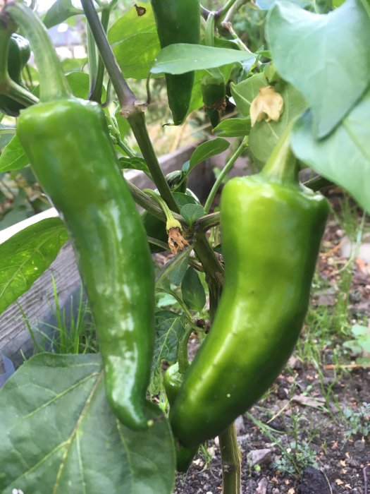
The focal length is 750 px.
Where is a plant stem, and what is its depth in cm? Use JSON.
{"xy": [151, 157], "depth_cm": 36.2}
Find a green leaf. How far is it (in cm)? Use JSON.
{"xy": [195, 58], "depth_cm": 32.1}
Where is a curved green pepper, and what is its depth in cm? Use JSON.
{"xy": [99, 238], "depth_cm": 31.2}
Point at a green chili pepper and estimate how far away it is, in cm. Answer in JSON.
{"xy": [253, 296], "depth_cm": 30.6}
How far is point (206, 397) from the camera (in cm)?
31.2
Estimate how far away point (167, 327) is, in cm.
42.8
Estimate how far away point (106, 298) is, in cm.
31.0
